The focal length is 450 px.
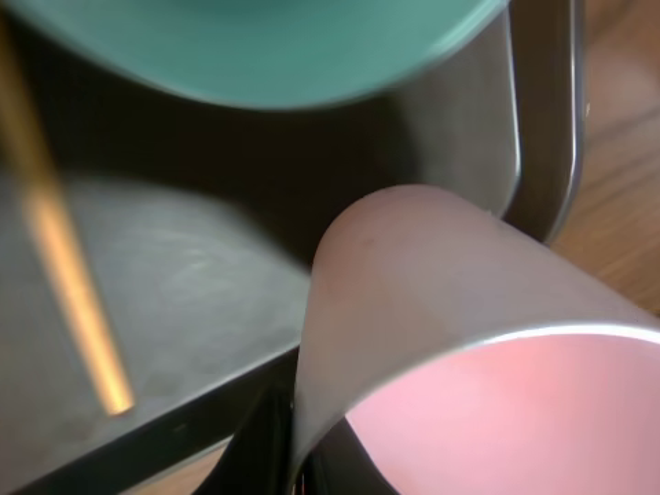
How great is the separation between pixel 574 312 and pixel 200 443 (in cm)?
15.0

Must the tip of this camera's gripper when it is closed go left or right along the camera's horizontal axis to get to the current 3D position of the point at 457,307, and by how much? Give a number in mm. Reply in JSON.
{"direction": "right", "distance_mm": 29}

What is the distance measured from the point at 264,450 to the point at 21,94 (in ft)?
0.345

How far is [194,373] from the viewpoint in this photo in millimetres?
162

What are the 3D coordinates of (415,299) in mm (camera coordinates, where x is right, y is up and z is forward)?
(14, -9, 76)

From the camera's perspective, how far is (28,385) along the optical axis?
139 mm

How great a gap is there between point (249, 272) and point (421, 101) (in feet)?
0.266

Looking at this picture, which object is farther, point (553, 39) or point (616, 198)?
point (616, 198)

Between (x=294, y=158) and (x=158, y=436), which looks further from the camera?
(x=158, y=436)

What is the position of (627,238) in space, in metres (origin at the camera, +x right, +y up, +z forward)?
(0.140, 0.004, 0.222)

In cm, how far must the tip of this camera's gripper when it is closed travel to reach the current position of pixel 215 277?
6.6

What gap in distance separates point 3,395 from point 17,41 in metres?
0.110

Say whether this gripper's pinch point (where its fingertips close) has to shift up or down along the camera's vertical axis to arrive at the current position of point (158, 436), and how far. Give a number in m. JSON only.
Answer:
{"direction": "down", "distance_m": 0.039}

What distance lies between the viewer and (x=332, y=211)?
15.5 centimetres

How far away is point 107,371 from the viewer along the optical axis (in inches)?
5.81

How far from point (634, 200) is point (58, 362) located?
0.804 ft

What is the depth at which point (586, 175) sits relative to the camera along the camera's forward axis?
0.195 meters

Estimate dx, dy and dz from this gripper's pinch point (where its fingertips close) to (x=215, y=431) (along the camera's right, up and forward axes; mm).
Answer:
(-36, -39, 78)

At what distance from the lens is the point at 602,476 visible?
3.98 inches

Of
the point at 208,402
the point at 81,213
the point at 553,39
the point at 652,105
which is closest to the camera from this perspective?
the point at 81,213

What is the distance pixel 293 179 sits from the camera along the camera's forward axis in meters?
0.144

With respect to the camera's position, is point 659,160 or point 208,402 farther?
point 659,160

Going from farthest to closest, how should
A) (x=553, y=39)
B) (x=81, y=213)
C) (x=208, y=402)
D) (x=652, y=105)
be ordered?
(x=652, y=105)
(x=208, y=402)
(x=553, y=39)
(x=81, y=213)

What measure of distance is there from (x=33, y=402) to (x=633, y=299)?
10.97 inches

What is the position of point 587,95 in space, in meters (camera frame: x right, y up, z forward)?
(0.097, 0.057, 0.177)

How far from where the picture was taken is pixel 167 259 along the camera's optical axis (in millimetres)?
139

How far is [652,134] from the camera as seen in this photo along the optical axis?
198 mm
